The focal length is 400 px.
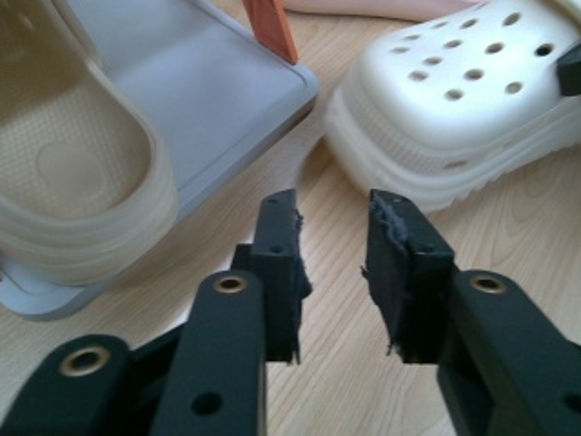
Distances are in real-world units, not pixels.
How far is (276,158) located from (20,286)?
161 millimetres

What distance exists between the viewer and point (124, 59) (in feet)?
0.908

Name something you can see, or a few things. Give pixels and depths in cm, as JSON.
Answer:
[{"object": "matching cream clog", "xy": [28, 144], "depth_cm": 19.3}]

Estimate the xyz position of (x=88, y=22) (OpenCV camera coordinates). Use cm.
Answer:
(-14.9, -14.4, 28.9)

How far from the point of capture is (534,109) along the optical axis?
20.2 cm

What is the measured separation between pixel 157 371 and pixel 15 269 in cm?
16.9

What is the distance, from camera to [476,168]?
0.214 metres

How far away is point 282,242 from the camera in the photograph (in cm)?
7.8

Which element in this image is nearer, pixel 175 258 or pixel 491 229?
pixel 175 258

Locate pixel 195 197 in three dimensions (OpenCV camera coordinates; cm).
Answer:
(-5.6, -1.2, 23.1)

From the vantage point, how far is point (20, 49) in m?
0.219

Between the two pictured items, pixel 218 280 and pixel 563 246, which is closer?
pixel 218 280

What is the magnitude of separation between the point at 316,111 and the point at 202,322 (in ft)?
0.838

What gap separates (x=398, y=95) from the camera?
18.1cm

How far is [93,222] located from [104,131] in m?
0.063

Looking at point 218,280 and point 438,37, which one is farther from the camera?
point 438,37

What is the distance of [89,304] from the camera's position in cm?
20.0

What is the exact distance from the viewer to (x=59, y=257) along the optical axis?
0.539 feet
